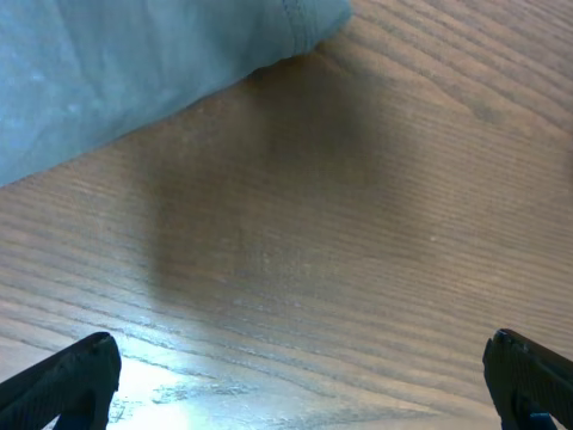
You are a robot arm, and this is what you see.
If I'm looking through this camera, how far away is the spot at (155,85)? Reply in plain English. Somewhere near 17.9 cm.
What's the length of the vector from the spot at (560,55) to the spot at (566,407)? Reply in plain English. About 28.2 cm apart.
What's the distance to the spot at (18,182) from the camera position? Reply in plain English. It's about 18.9 cm away.
